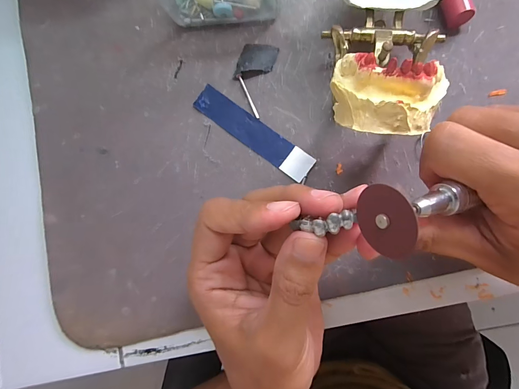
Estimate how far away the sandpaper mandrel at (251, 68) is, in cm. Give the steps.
Edge pixels: (277, 47), (256, 118)
Physical span ~ 5.6 cm
Apparent span = sqrt((277 - 256)**2 + (118 - 47)**2) = 74 px
Focal length ~ 300 px
Distance from the camera = focal length * physical span / apparent span = 300 * 5.6 / 74 = 22.7 cm
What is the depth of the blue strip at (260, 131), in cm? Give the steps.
Edge pixels: (199, 94), (308, 173)
Physical span ~ 10.0 cm
Apparent span = sqrt((308 - 199)**2 + (173 - 94)**2) = 135 px
Distance from the camera = focal length * physical span / apparent span = 300 * 10.0 / 135 = 22.2 cm
